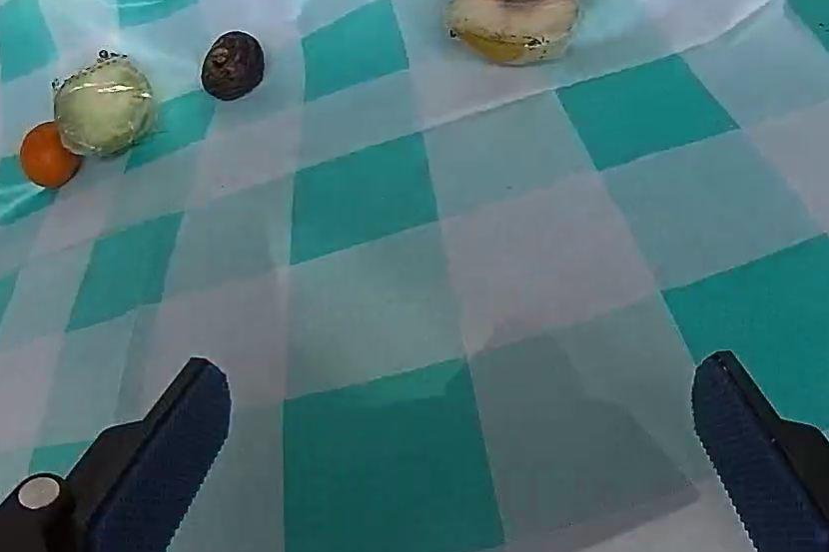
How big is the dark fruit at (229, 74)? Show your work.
Actual size ≈ 4.0 cm
Endpoints: (217, 100), (250, 34)
Size in the image = √((250 − 217)² + (100 − 34)²) = 74 px
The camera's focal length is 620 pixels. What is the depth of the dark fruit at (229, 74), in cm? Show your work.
Depth = focal length × actual size / size in the image = 620 × 4.0 / 74 = 33.5 cm
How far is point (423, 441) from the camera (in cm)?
15.1
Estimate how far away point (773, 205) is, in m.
0.177
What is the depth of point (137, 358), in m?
0.196
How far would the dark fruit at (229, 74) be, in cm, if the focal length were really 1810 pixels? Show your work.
Depth = focal length × actual size / size in the image = 1810 × 4.0 / 74 = 97.8 cm
